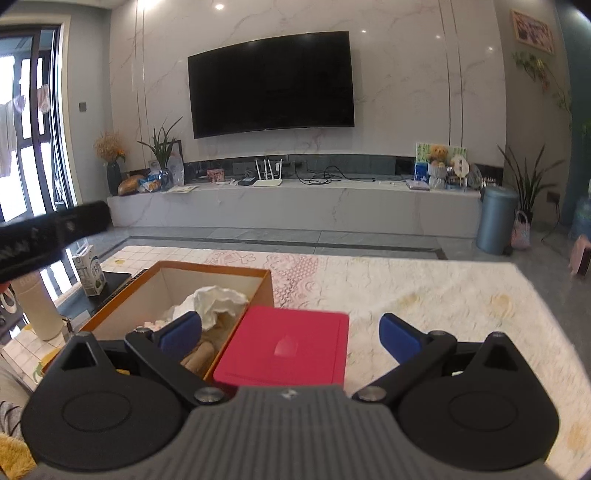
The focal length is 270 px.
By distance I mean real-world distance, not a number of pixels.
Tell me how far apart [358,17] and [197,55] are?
3.948ft

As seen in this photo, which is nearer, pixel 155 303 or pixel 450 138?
pixel 155 303

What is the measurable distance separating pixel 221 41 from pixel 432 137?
171.2 cm

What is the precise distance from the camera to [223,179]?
210.0cm

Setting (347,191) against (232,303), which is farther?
(347,191)

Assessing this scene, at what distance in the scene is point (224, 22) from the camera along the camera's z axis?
1534 mm

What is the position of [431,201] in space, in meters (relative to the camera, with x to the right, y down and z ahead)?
(0.887, -0.307, 1.582)

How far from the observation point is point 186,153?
209.0 centimetres

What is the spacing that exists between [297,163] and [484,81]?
5.122ft

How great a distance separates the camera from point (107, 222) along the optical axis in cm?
11.5

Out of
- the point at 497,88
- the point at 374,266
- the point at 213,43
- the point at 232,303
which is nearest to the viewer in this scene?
the point at 232,303

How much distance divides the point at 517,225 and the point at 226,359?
6.334ft

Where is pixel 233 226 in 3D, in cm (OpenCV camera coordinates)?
(-42.5, -16.3, 198.0)

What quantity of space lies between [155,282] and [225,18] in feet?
7.042

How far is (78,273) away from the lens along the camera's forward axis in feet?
1.600

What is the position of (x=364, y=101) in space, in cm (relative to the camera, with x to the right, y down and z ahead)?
(49.2, -99.8, 162.7)

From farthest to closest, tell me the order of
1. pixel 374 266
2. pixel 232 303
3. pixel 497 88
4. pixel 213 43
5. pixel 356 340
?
pixel 213 43
pixel 497 88
pixel 374 266
pixel 356 340
pixel 232 303

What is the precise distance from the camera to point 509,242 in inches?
55.42

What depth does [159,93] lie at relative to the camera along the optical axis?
6.221 feet

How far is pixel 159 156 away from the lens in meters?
1.978

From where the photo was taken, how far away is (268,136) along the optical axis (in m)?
1.892

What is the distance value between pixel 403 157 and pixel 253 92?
114.0 cm

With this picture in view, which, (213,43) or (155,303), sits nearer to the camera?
(155,303)
